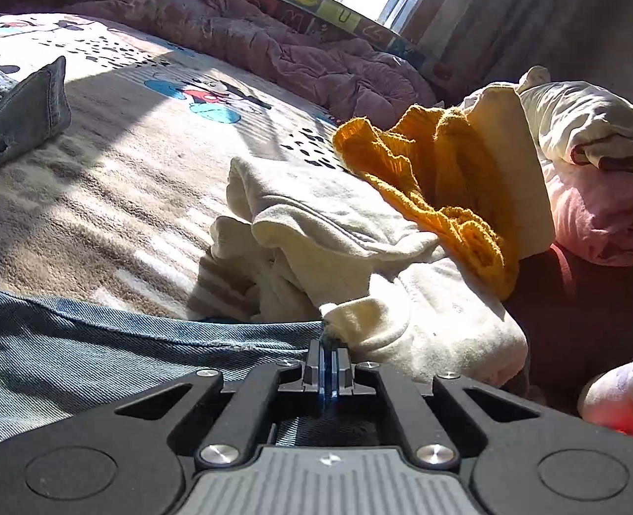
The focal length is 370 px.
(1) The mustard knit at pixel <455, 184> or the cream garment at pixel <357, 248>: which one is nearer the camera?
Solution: the cream garment
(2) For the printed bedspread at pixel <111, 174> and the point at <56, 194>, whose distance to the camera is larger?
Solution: the printed bedspread at pixel <111, 174>
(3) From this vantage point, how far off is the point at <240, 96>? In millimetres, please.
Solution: 737 mm
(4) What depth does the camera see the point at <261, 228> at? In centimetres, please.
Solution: 20.7 cm
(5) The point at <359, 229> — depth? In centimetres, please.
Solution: 21.9 cm
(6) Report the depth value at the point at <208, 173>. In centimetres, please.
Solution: 35.5 cm
